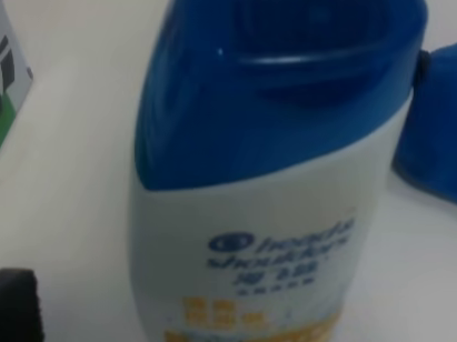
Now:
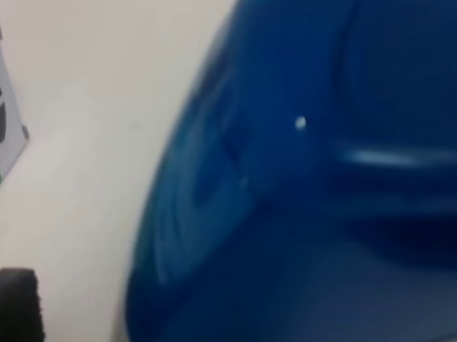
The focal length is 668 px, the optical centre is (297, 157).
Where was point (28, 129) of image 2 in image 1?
[31, 70]
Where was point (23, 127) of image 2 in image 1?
[28, 68]
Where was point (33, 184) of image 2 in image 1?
[43, 116]
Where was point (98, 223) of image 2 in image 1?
[100, 143]
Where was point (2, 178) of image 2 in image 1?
[16, 112]
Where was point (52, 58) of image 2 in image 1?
[43, 6]
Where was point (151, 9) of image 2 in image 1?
out of view
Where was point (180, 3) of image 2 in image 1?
out of view
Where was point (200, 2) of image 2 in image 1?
out of view
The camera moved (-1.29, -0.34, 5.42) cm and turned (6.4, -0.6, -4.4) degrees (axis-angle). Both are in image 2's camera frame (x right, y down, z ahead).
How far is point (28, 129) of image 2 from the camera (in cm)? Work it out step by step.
In image 1: (31, 70)
Lens distortion: small
Corrected for the turn = (31, 70) rotated by (-6.4, 0.6, 4.4) degrees = (46, 126)
Parallax in x = 46 - 28 = 18 px
Pixels from centre = 46 - 297 = -251 px
Depth = (focal length * move right - pixels from centre * move ahead) / parallax = (668 * (-1.29) - (-251) * 5.42) / 18 = (-861.72 - (-1360.42)) / 18 = 498.7 / 18 = 27.7 cm
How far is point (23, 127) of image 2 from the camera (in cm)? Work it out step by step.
In image 1: (28, 68)
Lens distortion: small
Corrected for the turn = (28, 68) rotated by (-6.4, 0.6, 4.4) degrees = (43, 124)
Parallax in x = 43 - 23 = 20 px
Pixels from centre = 43 - 297 = -254 px
Depth = (focal length * move right - pixels from centre * move ahead) / parallax = (668 * (-1.29) - (-254) * 5.42) / 20 = (-861.72 - (-1376.68)) / 20 = 514.96 / 20 = 25.7 cm
